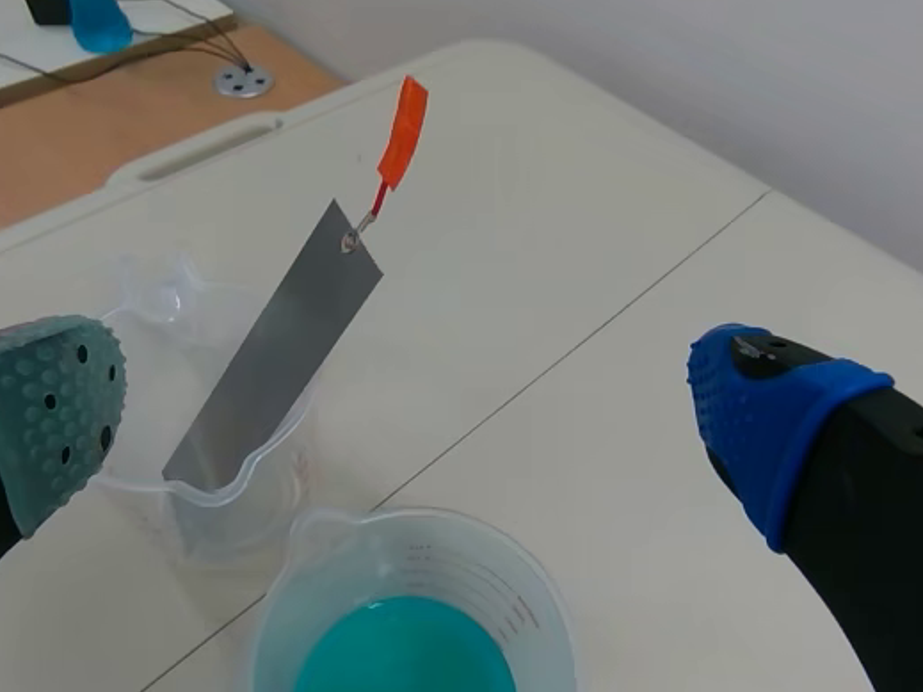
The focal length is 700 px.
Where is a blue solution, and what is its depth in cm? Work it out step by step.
Location: (408, 682)
Edge pixels: (297, 680), (513, 680)
Apparent span = 513 - 297 = 216 px
Actual span ≈ 7.8 cm
Distance from the camera = focal length × actual span / apparent span = 700 × 7.8 / 216 = 25.3 cm
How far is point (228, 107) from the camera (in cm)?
85.4
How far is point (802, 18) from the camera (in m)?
0.497
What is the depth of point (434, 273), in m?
0.425
